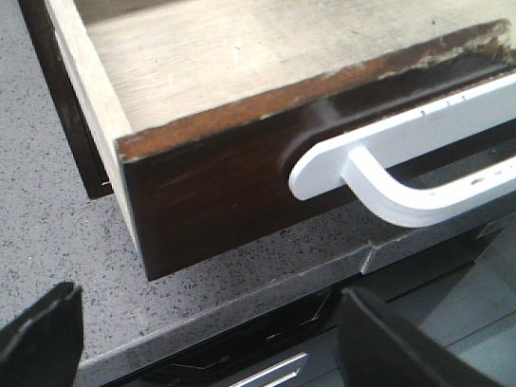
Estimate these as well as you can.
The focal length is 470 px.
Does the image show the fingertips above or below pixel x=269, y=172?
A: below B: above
A
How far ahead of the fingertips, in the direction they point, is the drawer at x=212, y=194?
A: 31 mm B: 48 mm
B
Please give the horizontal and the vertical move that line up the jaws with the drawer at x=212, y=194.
right 1 mm, up 14 mm
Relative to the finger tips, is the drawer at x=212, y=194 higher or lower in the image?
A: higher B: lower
A
